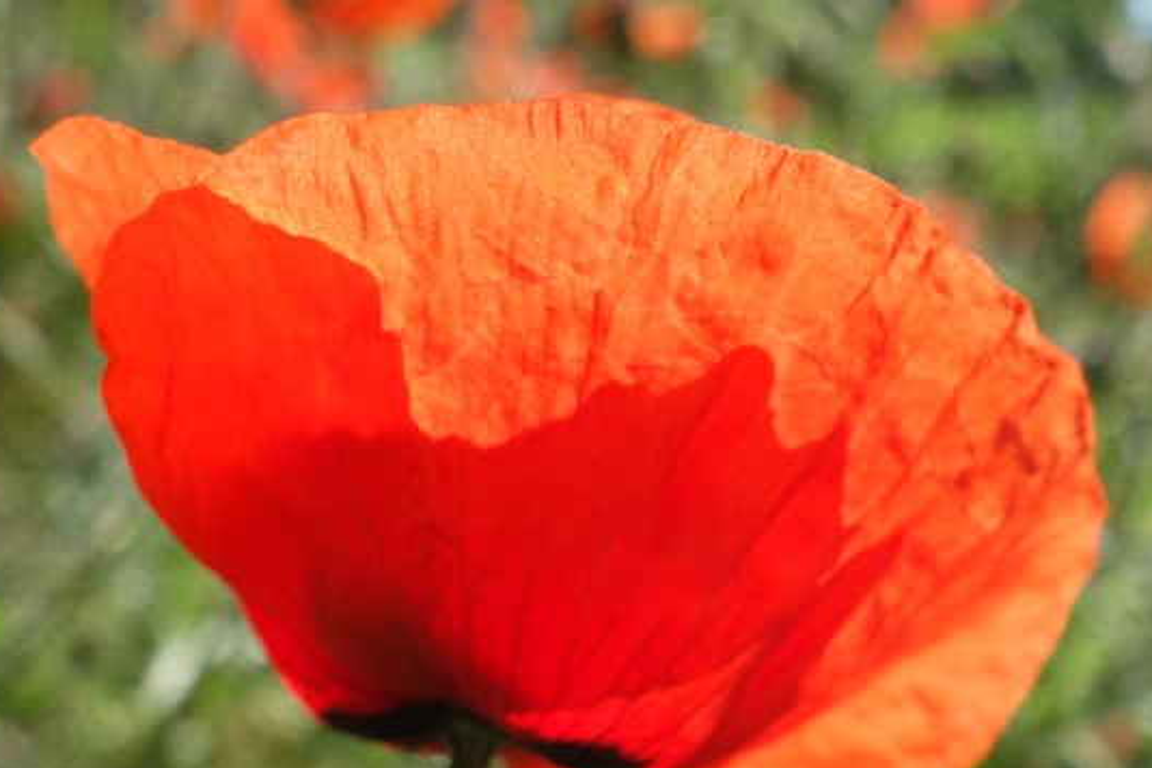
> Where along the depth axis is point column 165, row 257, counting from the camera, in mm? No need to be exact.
171 millimeters
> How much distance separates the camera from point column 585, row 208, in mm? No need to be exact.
171 millimeters
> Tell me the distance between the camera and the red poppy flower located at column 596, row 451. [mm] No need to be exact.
175 millimeters
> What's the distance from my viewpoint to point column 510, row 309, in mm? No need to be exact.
173 millimeters
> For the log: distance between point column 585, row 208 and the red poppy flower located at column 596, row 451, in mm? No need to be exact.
14 millimeters
